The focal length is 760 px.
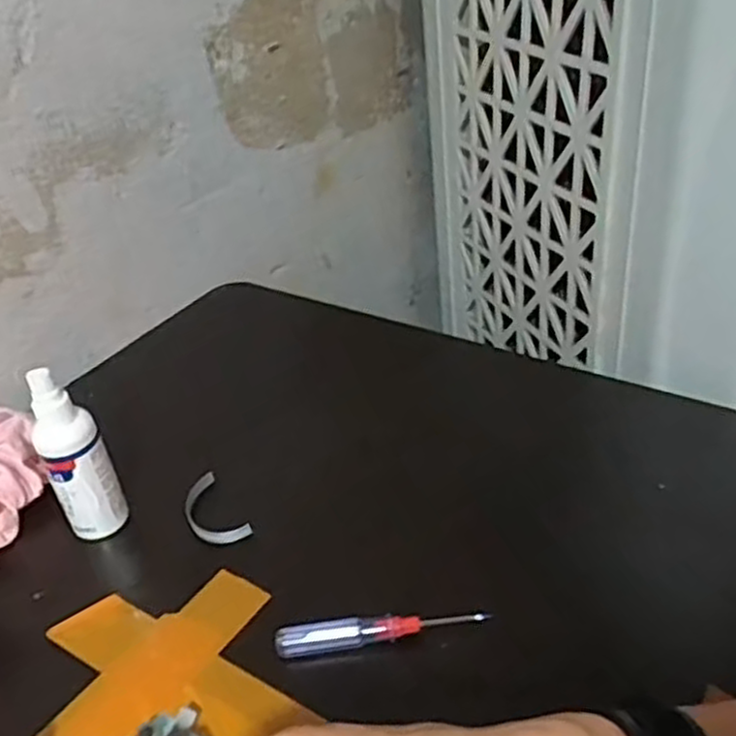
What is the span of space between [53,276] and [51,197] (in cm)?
6.7

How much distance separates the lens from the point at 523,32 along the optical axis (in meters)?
0.726

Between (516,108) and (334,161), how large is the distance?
0.264 metres

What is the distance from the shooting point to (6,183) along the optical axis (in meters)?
0.599

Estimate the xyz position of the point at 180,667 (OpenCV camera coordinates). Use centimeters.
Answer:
(-10.7, 17.1, 43.6)

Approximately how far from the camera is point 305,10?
83.5 centimetres

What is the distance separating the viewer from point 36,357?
65.9cm

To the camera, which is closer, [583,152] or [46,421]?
[46,421]

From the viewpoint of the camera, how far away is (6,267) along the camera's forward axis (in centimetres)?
61.6

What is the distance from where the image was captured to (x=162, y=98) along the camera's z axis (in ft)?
2.308

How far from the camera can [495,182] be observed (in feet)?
2.816

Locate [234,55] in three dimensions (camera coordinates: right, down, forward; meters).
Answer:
(-0.133, -0.312, 0.763)

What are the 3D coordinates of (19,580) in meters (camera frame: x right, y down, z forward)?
(-0.242, 0.148, 0.530)

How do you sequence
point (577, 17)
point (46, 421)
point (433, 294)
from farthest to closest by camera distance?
point (433, 294)
point (577, 17)
point (46, 421)

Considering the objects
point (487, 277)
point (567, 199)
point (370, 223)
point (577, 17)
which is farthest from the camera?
point (370, 223)

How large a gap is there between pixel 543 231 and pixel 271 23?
1.173ft

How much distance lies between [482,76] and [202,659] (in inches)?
25.45

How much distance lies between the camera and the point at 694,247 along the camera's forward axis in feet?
2.134

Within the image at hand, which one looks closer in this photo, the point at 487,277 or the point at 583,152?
the point at 583,152

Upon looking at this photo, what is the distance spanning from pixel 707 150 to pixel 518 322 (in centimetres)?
37.4

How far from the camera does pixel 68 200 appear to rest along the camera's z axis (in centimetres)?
65.1

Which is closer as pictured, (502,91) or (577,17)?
(577,17)

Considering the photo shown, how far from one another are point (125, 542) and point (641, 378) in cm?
52.1
